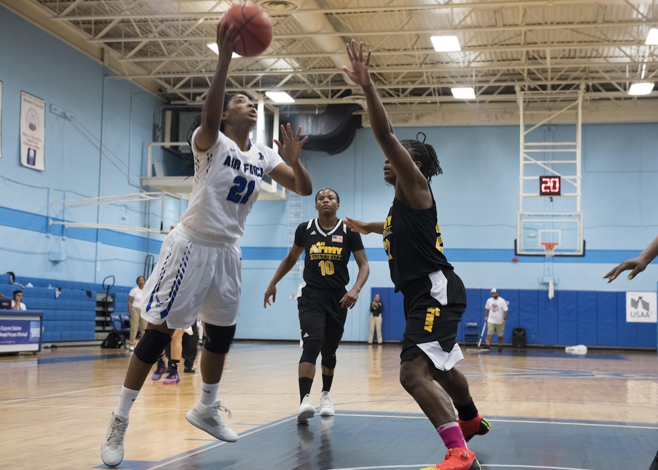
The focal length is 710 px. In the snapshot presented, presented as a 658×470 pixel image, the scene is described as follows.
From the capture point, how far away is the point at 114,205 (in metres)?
20.0

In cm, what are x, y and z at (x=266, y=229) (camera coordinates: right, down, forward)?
(-218, -19, 2470)

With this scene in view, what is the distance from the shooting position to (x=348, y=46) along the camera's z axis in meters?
3.87

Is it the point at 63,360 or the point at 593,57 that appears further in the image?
the point at 593,57

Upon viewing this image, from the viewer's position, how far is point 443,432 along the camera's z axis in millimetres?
3498

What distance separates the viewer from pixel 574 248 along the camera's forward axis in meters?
19.4

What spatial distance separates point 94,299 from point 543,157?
1440 centimetres

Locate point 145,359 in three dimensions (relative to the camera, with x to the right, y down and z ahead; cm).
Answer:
(-101, 68, 389)

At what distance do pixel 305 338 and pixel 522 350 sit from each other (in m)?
16.0

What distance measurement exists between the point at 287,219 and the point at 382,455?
20487mm

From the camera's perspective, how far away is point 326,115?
22.9 m

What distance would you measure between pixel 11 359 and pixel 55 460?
9653 mm

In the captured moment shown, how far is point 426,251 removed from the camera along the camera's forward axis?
393 cm

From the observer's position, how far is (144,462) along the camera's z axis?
151 inches

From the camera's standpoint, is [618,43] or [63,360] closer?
[63,360]

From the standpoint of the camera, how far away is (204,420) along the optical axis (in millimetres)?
4234

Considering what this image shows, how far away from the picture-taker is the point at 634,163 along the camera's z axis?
73.4 ft

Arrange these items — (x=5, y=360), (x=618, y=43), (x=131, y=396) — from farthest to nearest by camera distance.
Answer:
(x=618, y=43) → (x=5, y=360) → (x=131, y=396)

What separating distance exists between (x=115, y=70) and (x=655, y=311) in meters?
17.4

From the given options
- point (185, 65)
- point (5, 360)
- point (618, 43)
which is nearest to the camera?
point (5, 360)

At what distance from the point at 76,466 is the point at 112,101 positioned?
1758 centimetres

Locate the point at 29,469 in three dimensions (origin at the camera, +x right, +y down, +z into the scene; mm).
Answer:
(-1544, 1206, 3652)

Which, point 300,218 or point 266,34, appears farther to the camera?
point 300,218
